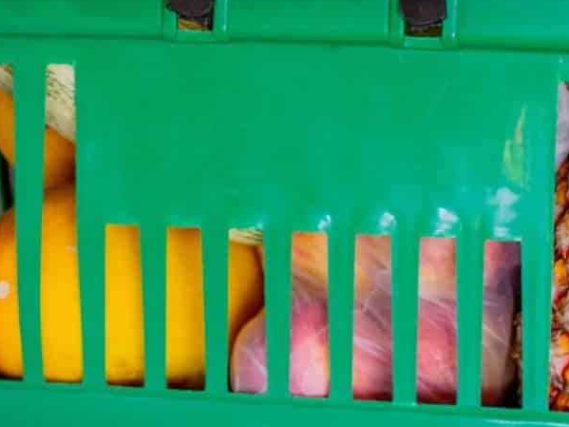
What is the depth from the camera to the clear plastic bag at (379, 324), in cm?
179.2
